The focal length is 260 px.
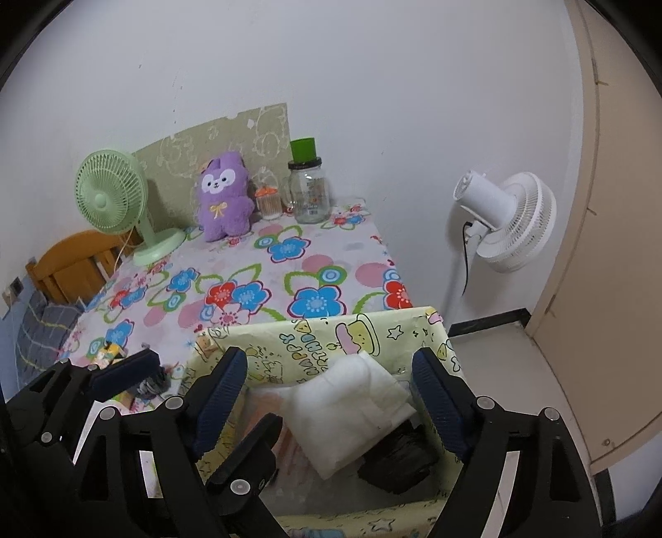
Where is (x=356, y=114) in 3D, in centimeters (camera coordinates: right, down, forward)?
(7.0, -42.6, 53.5)

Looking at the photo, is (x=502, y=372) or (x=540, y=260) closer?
(x=540, y=260)

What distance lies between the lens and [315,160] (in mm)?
484

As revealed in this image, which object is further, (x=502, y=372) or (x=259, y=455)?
(x=502, y=372)

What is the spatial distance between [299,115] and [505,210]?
0.561 meters

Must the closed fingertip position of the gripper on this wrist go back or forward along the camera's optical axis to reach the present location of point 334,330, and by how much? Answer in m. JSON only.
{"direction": "forward", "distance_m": 0.066}

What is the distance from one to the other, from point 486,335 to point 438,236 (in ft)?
2.306

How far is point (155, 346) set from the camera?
31.6 centimetres

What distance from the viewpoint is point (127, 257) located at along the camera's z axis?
26.11 inches

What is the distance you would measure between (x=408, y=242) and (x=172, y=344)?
697 mm

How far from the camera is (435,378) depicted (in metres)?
0.092

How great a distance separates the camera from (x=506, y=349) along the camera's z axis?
1.017m

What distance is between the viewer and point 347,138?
57.6 cm

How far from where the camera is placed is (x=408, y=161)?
61.6 centimetres

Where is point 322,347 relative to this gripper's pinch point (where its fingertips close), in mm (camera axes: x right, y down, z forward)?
(-7, 16, 76)

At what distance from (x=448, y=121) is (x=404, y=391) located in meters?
0.691

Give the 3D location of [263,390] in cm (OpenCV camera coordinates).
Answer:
(-6.6, 10.9, 23.7)

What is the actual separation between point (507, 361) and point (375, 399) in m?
1.179

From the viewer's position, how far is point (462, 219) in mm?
727

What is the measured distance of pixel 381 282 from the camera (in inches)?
14.79

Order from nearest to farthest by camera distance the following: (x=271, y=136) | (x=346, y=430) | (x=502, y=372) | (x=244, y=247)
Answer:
(x=346, y=430) → (x=244, y=247) → (x=271, y=136) → (x=502, y=372)

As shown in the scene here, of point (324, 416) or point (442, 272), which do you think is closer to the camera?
point (324, 416)

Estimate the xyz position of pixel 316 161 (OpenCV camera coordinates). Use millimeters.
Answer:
(-27, -254, 485)

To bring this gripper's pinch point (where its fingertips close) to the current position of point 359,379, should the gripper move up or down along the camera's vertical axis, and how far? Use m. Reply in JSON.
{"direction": "down", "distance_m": 0.035}

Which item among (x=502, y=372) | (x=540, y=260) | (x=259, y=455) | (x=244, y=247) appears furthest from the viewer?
(x=502, y=372)

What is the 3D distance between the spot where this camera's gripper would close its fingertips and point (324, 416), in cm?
6.6
